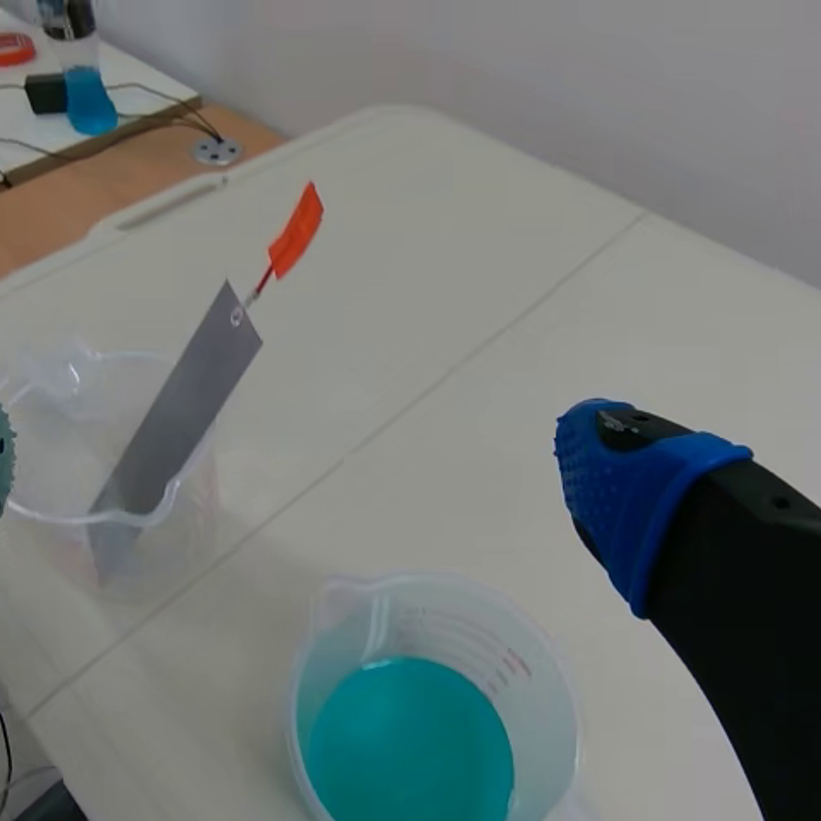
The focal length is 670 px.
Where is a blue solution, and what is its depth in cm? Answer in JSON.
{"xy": [406, 753], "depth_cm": 27.0}
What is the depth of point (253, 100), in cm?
100.1
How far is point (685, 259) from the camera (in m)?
0.51
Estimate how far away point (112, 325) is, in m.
0.43
